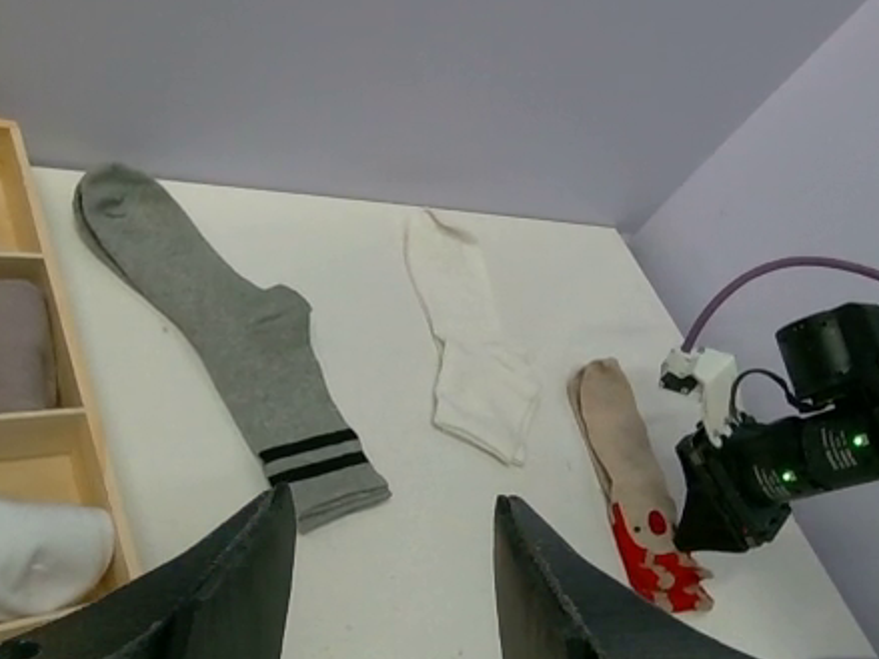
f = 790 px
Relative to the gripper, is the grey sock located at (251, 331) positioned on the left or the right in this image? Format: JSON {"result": "left"}
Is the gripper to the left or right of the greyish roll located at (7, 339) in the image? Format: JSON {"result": "right"}
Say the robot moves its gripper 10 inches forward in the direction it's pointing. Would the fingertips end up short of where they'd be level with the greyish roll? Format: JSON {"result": false}
